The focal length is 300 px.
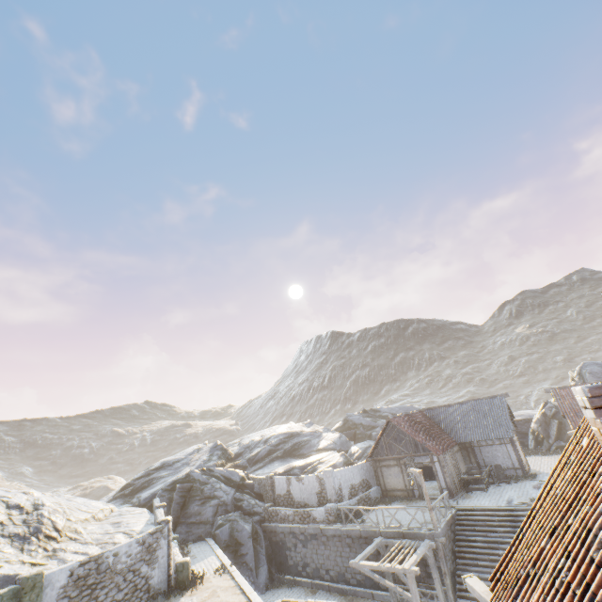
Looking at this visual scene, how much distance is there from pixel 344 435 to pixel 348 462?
10.1 metres

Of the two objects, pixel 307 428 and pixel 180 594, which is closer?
pixel 180 594

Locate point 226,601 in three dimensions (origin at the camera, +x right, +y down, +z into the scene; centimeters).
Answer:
(-334, 1341, 1343)

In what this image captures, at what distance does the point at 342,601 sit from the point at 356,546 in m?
2.75

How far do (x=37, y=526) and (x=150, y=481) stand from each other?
15.0 metres

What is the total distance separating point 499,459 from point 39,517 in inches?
1281

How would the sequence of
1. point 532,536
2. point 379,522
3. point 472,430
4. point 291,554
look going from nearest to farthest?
point 532,536, point 379,522, point 291,554, point 472,430

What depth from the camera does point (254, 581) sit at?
68.4 feet

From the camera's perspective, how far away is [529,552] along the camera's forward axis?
5.14 m

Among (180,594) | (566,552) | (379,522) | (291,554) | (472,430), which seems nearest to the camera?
(566,552)

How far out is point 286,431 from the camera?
3959cm

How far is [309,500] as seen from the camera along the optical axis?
23.1 meters

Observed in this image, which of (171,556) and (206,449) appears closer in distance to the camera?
(171,556)

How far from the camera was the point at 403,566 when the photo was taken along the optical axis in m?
14.0

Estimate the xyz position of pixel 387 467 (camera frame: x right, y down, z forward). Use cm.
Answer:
(705, 1359, 2464)

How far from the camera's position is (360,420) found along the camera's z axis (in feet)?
144

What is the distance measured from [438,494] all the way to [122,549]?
2118cm

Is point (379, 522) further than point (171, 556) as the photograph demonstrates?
Yes

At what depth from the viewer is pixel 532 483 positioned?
21.6m

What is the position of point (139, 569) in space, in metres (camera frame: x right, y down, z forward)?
(-7.73, 12.87, 14.43)

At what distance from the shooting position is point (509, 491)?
20734 millimetres

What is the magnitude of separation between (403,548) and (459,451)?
13039 mm

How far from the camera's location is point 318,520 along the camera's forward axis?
21328mm
